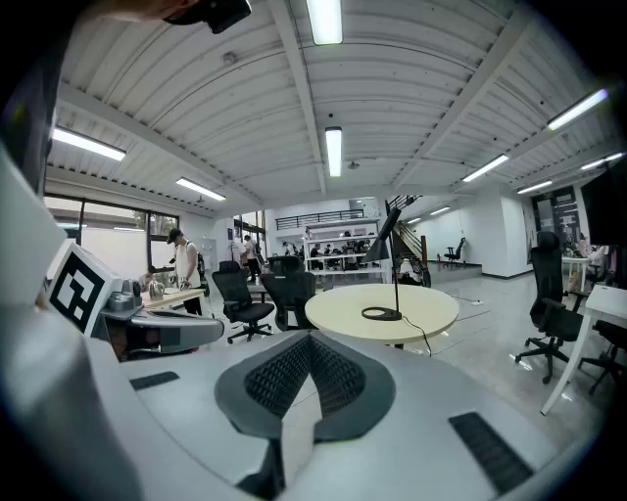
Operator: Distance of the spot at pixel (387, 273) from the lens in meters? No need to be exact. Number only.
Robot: 3.5
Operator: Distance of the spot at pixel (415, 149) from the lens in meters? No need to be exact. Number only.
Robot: 2.1
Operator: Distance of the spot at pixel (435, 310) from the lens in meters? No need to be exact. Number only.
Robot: 0.6
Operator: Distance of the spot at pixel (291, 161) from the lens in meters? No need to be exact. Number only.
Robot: 2.6
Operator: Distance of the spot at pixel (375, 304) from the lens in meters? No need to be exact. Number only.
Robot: 0.9
